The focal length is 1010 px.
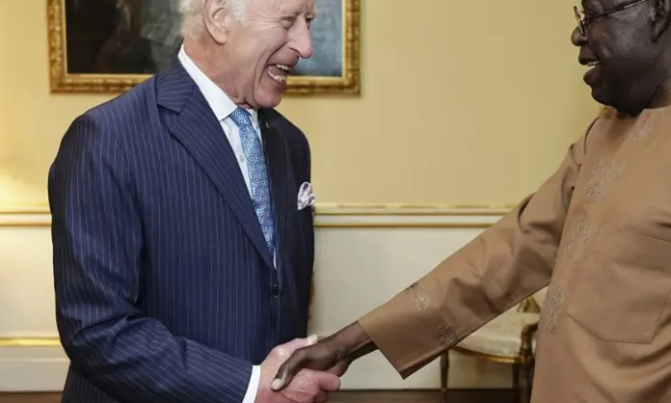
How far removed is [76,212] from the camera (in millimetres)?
1713

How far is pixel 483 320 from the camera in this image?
6.67ft

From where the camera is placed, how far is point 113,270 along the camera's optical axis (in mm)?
1707

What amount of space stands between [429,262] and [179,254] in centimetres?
370

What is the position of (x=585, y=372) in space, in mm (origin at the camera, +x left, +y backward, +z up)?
(-411, -1622, -281)

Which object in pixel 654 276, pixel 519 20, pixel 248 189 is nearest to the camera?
pixel 654 276

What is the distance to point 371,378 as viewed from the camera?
5445 millimetres

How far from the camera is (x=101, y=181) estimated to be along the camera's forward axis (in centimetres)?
172

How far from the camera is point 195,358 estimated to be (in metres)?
1.76

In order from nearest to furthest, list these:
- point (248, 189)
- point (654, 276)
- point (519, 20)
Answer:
1. point (654, 276)
2. point (248, 189)
3. point (519, 20)

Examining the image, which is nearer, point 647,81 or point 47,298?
point 647,81

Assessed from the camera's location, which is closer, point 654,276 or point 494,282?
point 654,276

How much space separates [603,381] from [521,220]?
1.62 ft

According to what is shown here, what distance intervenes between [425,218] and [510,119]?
69cm

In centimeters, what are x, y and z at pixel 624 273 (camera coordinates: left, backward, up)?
(-47, -159, -12)

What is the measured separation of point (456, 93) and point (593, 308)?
147 inches

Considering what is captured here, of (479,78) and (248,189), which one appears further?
(479,78)

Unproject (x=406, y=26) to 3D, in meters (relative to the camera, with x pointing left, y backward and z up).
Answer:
(-0.37, -5.26, 0.91)

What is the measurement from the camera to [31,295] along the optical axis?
18.0 feet

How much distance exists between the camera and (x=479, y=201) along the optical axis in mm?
5362

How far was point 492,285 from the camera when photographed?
200 cm

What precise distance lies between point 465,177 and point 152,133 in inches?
145

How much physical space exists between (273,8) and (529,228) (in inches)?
25.9
